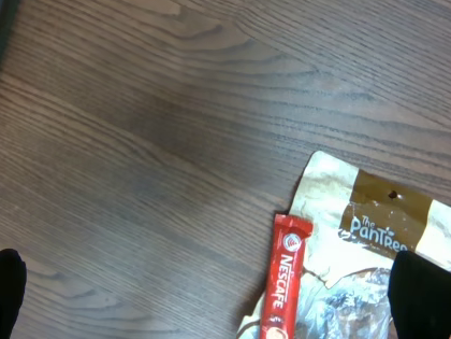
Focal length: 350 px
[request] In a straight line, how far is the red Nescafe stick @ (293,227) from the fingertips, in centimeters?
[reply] 23.1 cm
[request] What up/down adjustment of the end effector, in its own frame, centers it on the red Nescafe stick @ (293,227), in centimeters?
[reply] 12.8 cm down
